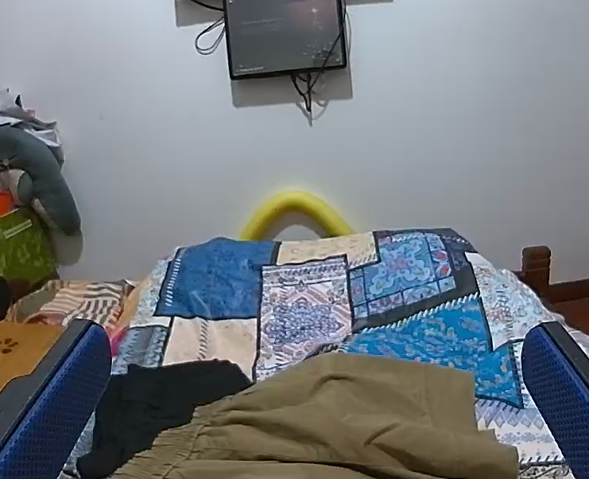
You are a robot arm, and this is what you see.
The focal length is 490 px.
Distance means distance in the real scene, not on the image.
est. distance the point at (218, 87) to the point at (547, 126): 3.9ft
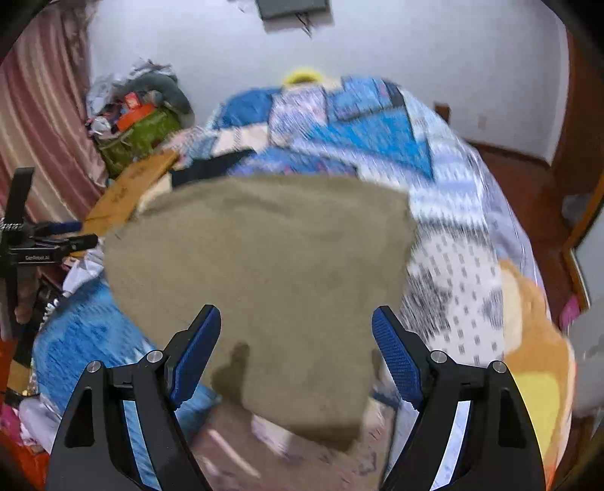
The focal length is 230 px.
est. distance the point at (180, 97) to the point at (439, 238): 5.8ft
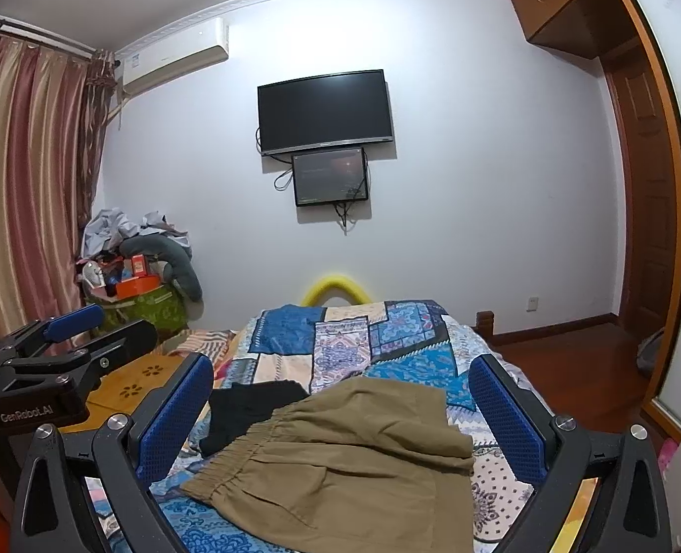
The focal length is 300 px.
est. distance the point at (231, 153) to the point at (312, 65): 2.4ft
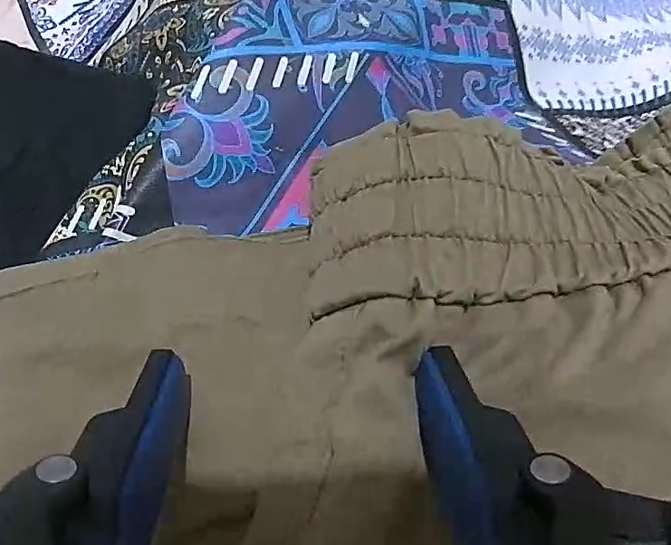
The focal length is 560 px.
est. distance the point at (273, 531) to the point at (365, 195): 0.3ft
